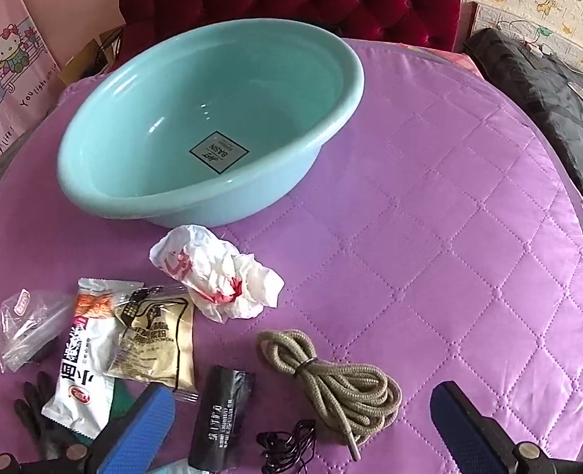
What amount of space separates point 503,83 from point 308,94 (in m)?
0.989

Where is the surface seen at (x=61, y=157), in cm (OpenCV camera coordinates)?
(-19.6, -7.9, 20.9)

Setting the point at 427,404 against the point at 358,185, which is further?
the point at 358,185

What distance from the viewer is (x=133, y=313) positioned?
22.3 cm

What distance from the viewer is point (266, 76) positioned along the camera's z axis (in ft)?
1.057

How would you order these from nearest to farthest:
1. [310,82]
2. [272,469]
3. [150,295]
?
1. [272,469]
2. [150,295]
3. [310,82]

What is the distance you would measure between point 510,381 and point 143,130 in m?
0.428

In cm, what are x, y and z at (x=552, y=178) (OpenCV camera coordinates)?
(29.0, -8.4, 25.9)

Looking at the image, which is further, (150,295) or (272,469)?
(150,295)

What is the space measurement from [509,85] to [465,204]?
95.1 centimetres

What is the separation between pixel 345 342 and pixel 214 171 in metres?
0.201

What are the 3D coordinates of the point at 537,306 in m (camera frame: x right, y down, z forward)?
(0.204, 0.047, 0.196)

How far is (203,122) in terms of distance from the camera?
338 millimetres

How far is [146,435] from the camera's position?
0.260 feet

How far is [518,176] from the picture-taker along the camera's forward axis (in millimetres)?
261

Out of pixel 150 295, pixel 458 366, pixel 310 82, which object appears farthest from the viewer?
pixel 310 82

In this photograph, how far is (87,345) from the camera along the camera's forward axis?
0.198 metres

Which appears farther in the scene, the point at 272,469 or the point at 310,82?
the point at 310,82

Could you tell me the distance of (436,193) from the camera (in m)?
0.259

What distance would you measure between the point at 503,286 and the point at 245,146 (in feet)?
0.897

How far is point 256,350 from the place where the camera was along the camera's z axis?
0.194 meters

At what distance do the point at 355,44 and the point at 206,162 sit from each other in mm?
309

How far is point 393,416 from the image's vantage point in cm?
16.9
